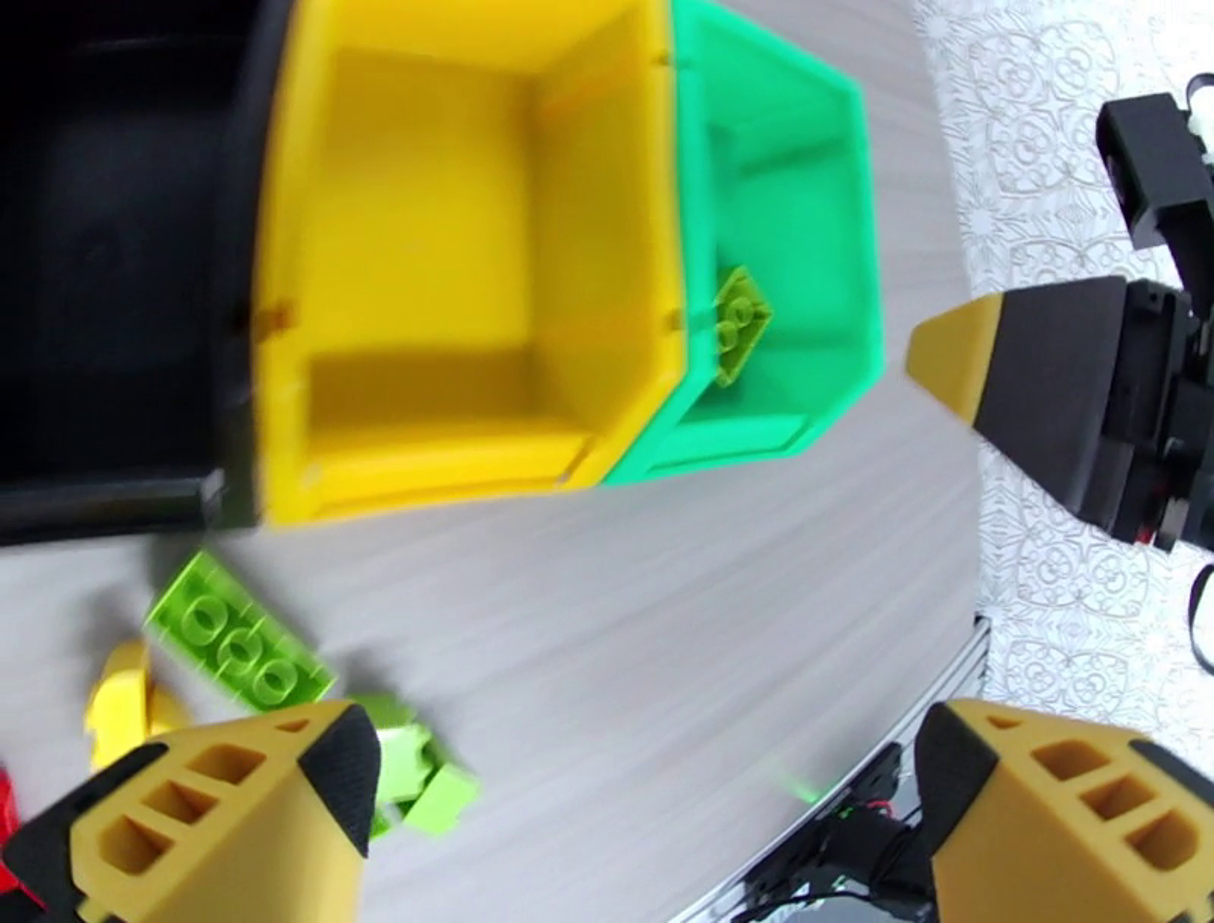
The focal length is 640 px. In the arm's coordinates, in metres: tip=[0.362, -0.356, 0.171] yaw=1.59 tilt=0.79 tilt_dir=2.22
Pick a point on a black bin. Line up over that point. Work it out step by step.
Black bin: pixel (106, 258)
Going straight down, the gripper lands at: (358, 566)
Error right in the image ≈ -0.097 m
Error up in the image ≈ 0.106 m
Image right, in the arm's axes = (cos(yaw), sin(yaw)) = (cos(1.59), sin(1.59)) = (-0.019, 1.000)
Image up, in the arm's axes = (-sin(yaw), cos(yaw)) = (-1.000, -0.019)
Move = error right × image right + error up × image up = -0.097 × (-0.019, 1.000) + 0.106 × (-1.000, -0.019) = (-0.104, -0.099) m
Goal = tip + move = (0.362, -0.356) + (-0.104, -0.099) = (0.258, -0.455) m
Length of the move = √((-0.104)² + (-0.099)²) = 0.144 m
Lined up to begin with (within 0.02 m)? 0.144 ≥ 0.02, so no
